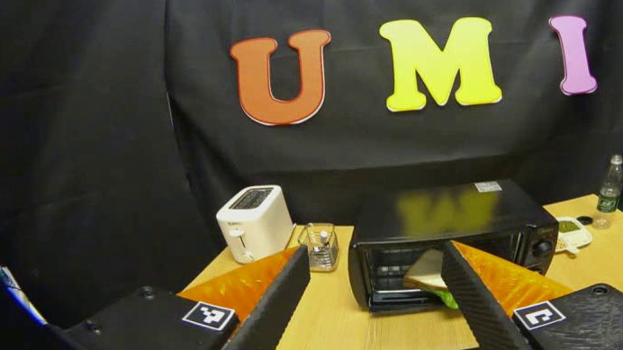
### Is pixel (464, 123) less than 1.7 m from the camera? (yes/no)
yes

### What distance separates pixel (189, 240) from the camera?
94.9 cm

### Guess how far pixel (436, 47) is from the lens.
66.8 cm

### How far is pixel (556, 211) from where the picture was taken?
59.4 cm

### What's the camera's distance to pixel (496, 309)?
7.6 cm

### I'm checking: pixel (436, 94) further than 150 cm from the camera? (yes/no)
no

